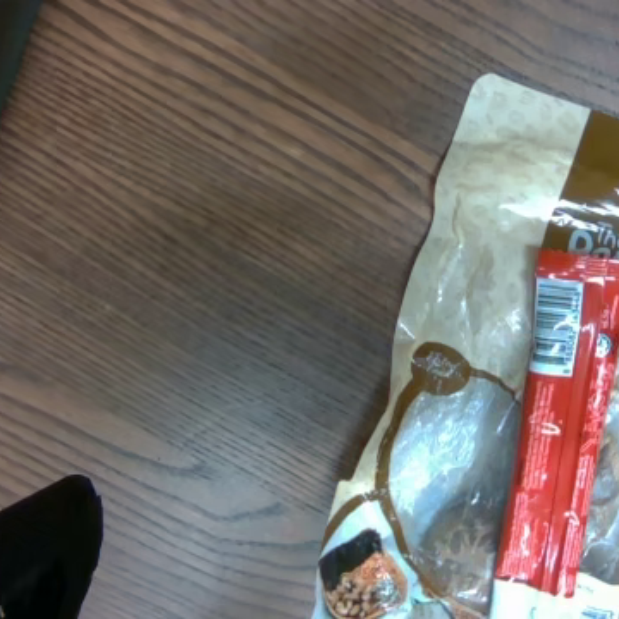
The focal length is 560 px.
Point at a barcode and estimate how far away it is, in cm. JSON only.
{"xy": [556, 327], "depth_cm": 18.9}
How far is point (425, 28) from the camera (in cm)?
20.3
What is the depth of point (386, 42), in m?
0.204
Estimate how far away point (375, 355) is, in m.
0.231
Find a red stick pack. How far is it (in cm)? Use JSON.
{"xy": [583, 284], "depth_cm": 18.7}
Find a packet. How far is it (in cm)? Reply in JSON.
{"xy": [561, 179], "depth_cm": 19.8}
